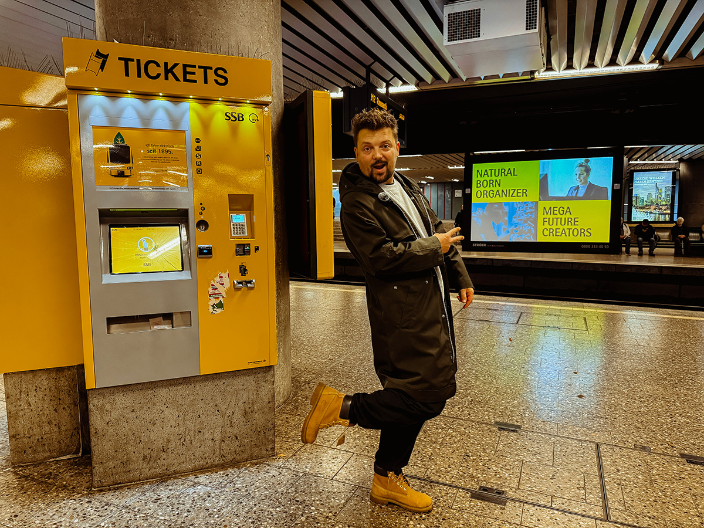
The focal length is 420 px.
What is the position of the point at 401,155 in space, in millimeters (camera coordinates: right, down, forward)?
(1483, -3256, 12453)

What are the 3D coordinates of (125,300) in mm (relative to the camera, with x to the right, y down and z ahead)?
(-1126, 182, 2066)

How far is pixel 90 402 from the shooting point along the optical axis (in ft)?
6.74

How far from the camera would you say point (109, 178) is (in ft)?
6.54

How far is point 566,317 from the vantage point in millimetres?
5656

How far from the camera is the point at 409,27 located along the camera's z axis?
22.6ft

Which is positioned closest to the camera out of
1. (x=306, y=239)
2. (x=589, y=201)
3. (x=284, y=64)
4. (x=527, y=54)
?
(x=306, y=239)

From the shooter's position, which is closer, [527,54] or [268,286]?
[268,286]

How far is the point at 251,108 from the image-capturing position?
2.21 metres

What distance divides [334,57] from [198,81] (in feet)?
22.6

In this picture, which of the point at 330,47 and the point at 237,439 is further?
the point at 330,47

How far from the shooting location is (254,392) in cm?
234

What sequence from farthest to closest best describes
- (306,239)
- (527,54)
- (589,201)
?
(589,201)
(527,54)
(306,239)

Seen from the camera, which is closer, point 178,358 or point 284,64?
point 178,358

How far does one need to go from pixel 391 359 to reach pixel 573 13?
836 centimetres

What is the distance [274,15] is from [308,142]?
1.09 meters

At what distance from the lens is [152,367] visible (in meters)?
2.13

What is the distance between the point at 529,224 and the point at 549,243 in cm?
69

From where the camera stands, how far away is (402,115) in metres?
7.50

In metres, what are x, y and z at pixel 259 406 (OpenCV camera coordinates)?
(-0.52, 0.80, 2.35)

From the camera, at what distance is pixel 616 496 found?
202 centimetres

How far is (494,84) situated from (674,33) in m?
3.18

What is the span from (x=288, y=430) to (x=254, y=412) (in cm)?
44
